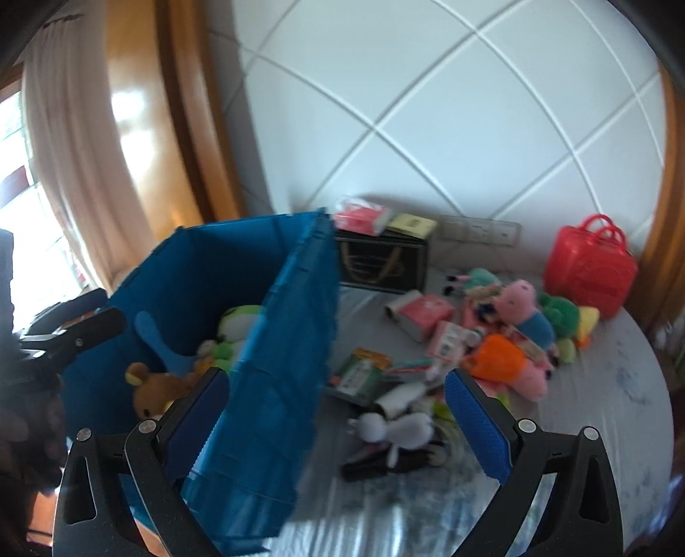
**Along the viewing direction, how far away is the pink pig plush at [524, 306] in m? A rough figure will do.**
0.44 m

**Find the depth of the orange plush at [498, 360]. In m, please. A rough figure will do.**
0.43 m

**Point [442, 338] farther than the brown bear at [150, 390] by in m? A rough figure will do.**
0.20 m

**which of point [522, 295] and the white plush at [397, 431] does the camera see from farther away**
point [522, 295]

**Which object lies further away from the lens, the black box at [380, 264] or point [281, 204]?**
point [281, 204]

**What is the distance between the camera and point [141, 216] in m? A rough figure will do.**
1.00 m

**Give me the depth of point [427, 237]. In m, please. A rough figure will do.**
0.60 m

